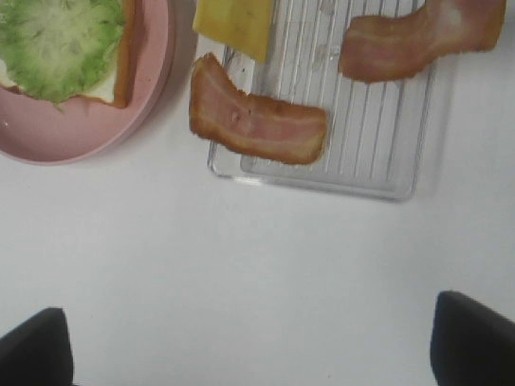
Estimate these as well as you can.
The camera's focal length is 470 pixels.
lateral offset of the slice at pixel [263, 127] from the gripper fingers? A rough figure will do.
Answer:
Right: 0.02m
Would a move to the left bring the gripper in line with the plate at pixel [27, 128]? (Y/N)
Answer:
Y
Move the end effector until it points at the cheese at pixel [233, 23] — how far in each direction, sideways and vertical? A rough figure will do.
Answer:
Left: 0.00m, up: 0.08m
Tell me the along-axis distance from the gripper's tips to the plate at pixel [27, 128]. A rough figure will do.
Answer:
0.31m
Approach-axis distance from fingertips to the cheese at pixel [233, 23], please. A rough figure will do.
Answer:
0.23m
